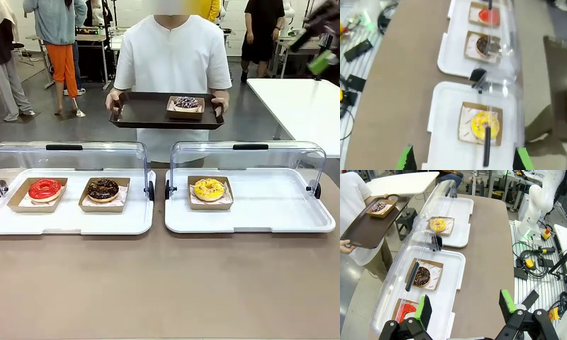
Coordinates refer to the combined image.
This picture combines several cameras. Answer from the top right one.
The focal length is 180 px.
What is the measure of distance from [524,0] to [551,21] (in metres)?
0.515

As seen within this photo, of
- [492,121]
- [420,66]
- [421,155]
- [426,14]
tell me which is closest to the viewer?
[421,155]

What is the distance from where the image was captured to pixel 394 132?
54.7 cm

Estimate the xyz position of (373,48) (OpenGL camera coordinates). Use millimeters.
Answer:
(-401, 190, -839)

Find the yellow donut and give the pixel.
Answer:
(485, 123)

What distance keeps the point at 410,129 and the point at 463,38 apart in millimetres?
424

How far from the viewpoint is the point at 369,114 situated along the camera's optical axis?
0.560 meters

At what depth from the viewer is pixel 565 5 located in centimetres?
255.9

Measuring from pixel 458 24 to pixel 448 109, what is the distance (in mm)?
395

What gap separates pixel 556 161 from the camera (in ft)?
4.642

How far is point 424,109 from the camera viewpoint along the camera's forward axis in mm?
595

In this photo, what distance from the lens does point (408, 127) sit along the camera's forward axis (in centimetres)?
56.2

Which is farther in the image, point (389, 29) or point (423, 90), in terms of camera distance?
point (389, 29)

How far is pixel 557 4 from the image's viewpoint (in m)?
2.471

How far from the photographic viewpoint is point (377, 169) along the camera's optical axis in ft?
1.600

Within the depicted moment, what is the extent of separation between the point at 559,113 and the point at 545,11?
253.5 centimetres

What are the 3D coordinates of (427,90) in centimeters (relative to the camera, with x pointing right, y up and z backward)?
(-9.0, -1.9, -62.6)

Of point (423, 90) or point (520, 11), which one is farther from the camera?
point (520, 11)
